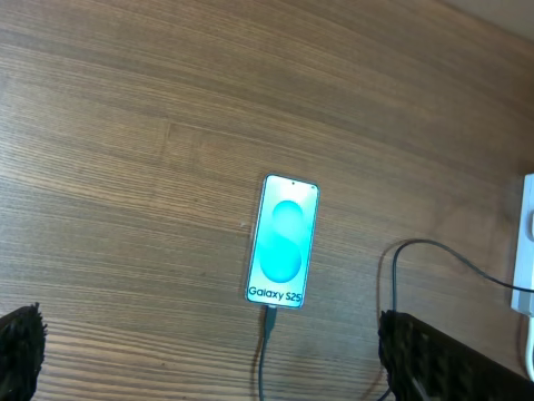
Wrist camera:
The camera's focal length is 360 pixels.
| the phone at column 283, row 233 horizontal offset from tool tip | right: 7 cm |
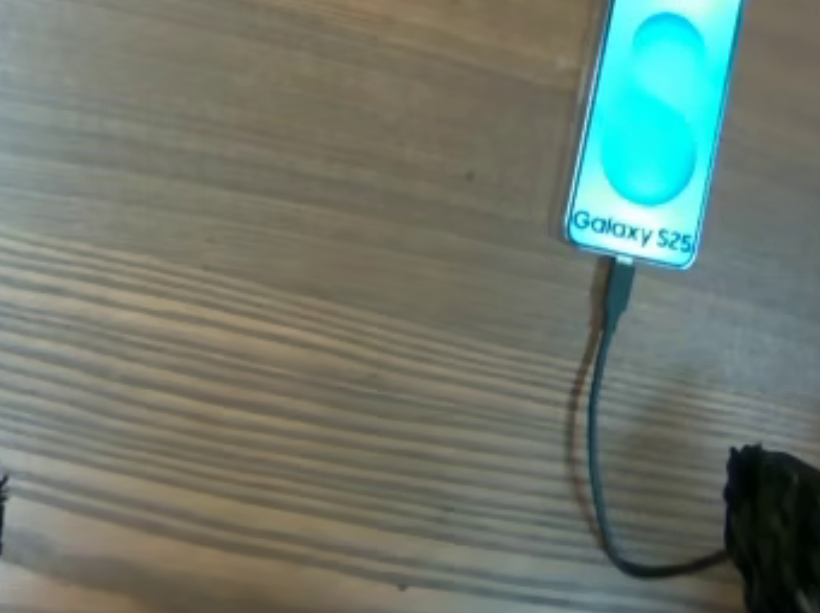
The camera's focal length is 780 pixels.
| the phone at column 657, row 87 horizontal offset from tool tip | right: 13 cm |
